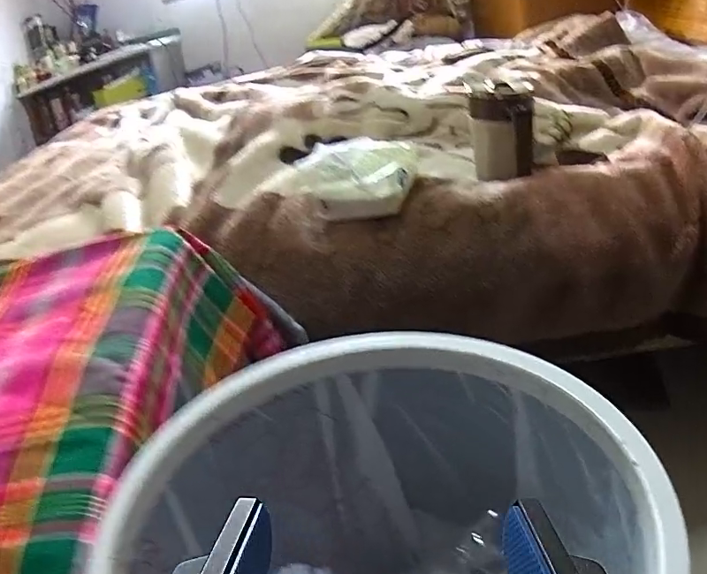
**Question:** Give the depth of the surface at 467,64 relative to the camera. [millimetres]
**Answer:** about 1208 mm

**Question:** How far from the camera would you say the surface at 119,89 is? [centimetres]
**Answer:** about 215.4 cm

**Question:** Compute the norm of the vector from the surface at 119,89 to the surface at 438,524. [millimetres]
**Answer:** about 2378 mm

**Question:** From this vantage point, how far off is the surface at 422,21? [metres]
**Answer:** about 2.246 m

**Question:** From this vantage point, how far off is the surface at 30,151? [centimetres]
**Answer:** about 218.5 cm

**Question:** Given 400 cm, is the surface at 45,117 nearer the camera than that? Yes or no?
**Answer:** yes

